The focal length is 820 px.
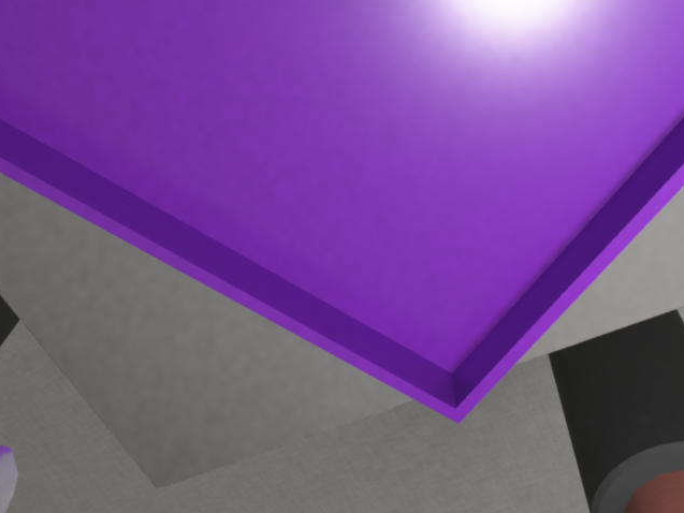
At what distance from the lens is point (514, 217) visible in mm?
360

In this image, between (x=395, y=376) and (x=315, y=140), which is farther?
(x=395, y=376)

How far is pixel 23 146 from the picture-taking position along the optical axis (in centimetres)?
34.7

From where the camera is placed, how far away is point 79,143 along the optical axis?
35.6 centimetres

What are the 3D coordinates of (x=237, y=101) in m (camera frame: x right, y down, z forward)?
(-0.044, -0.065, 0.342)

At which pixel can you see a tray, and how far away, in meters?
(360, 147), 0.349 meters

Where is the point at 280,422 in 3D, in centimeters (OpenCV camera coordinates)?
(-3.2, 8.7, 43.1)

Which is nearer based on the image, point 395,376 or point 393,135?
point 393,135

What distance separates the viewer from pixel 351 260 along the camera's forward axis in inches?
14.82

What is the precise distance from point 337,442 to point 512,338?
1010 mm

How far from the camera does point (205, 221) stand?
37.1 cm

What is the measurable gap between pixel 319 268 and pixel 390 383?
62mm

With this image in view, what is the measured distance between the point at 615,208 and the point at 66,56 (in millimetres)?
238

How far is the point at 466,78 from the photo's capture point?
331mm

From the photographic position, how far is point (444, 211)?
1.186 ft

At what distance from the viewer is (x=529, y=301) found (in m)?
0.371

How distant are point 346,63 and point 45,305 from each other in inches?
7.61
